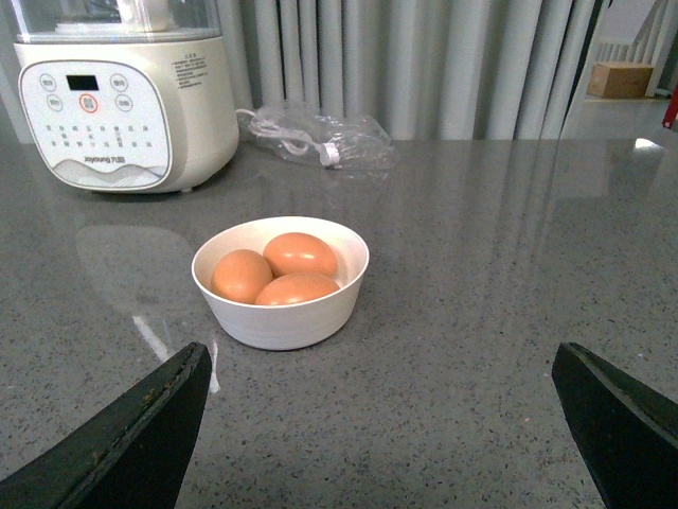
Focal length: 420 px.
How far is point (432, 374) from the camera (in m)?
0.25
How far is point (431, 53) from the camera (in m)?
0.67
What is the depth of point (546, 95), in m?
0.68
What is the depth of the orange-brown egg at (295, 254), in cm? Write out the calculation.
Real size ≈ 5.2 cm
Opposite edges: (264, 254), (335, 255)
Size in pixels = sqrt((335 - 264)^2 + (255 - 254)^2) = 71 px
Depth = focal length * real size / size in pixels = 420 * 5.2 / 71 = 30.8 cm
